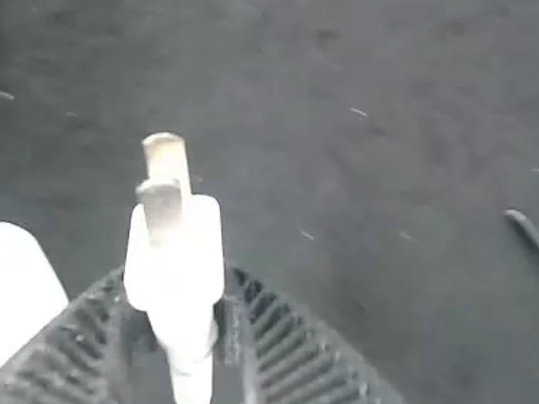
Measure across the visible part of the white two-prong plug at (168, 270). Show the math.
Physical size ~ 1.8 cm
Edge pixels: (125, 266), (224, 277)
Size in the image = sqrt((224 - 125)**2 + (277 - 266)**2) = 100 px
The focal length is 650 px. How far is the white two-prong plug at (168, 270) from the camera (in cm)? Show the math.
Depth = focal length * physical size / size in the image = 650 * 1.8 / 100 = 11.7 cm
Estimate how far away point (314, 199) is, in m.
0.194
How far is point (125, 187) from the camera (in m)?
0.191
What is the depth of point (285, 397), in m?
0.093
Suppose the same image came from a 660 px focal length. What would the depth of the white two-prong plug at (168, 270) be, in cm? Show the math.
Depth = focal length * physical size / size in the image = 660 * 1.8 / 100 = 11.9 cm
